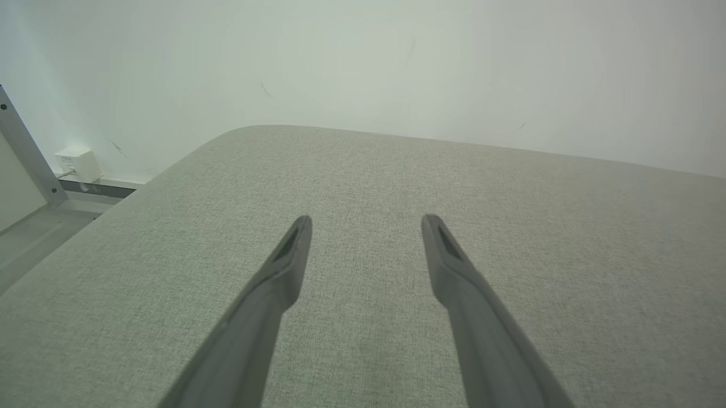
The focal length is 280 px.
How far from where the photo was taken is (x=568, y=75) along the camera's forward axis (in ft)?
1.752

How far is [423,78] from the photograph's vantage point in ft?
1.867

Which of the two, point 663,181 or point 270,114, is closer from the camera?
point 663,181

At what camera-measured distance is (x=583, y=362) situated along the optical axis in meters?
0.170

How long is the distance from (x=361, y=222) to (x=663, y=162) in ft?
2.615

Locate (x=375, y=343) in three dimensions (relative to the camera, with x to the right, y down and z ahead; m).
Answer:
(0.008, 0.084, 0.177)

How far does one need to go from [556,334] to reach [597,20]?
0.615 meters

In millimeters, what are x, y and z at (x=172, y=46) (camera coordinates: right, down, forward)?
(-413, -366, 572)

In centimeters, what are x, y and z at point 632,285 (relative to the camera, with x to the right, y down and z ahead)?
(22.1, 5.8, 21.2)

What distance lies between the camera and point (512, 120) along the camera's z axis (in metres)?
0.597

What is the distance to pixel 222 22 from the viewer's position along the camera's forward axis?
0.541m

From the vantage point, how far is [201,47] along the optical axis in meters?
0.569

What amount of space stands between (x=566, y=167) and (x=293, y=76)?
1.772ft

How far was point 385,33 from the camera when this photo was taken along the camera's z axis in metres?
0.531

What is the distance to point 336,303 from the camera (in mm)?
196

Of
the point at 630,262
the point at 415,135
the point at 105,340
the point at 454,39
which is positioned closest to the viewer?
the point at 105,340

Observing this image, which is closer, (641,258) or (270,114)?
(641,258)

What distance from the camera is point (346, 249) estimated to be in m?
0.232

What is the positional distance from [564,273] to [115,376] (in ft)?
1.071

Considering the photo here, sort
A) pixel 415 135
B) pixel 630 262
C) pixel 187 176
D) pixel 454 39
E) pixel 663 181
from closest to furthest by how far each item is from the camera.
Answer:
1. pixel 630 262
2. pixel 187 176
3. pixel 663 181
4. pixel 454 39
5. pixel 415 135

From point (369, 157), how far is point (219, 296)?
0.811 ft

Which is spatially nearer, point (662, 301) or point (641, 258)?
point (662, 301)

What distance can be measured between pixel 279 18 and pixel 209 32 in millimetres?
158
